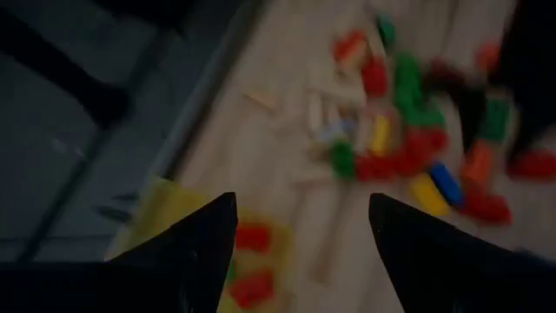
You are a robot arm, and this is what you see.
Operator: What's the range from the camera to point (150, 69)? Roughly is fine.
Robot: roughly 1.7 meters
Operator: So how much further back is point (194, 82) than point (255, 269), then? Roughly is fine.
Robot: roughly 1.2 meters
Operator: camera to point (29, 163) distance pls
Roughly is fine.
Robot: roughly 1.6 meters
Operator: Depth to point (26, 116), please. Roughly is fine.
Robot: roughly 1.7 meters
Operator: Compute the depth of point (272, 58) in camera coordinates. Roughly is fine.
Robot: roughly 0.6 meters
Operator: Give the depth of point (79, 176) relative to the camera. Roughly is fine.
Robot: roughly 1.5 meters
